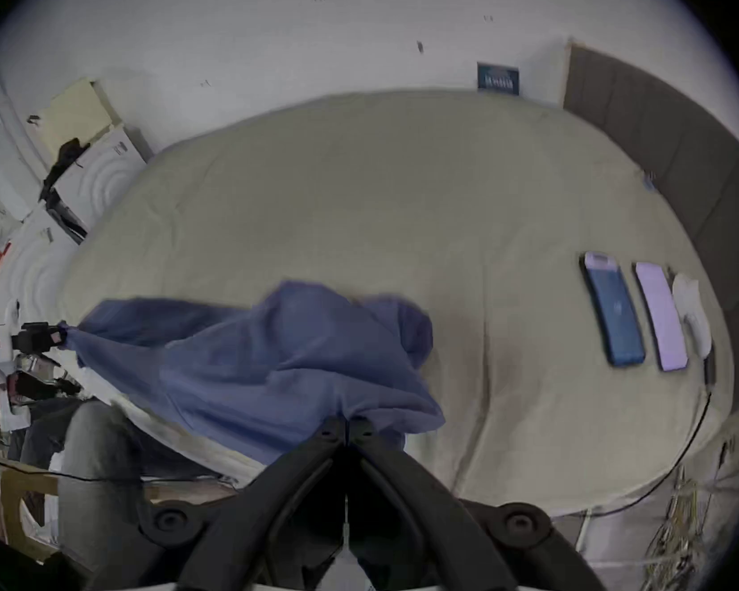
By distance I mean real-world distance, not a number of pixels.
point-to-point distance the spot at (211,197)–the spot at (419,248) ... 0.457m.
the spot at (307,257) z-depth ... 0.315m.
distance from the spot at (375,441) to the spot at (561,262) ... 0.320m.
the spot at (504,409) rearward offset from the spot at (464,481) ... 0.028m.
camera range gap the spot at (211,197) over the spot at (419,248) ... 0.153m.
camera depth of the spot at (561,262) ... 0.266m.
